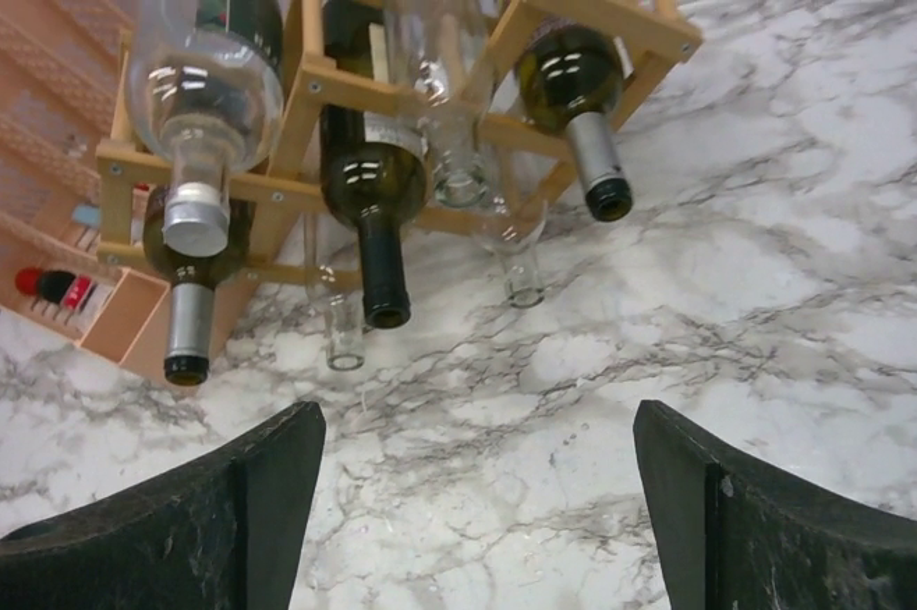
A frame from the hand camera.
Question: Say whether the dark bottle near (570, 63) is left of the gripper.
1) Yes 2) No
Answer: 2

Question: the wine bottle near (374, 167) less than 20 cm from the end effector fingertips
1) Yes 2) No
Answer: 2

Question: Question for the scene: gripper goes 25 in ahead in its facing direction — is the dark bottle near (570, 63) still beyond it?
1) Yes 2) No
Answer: 2

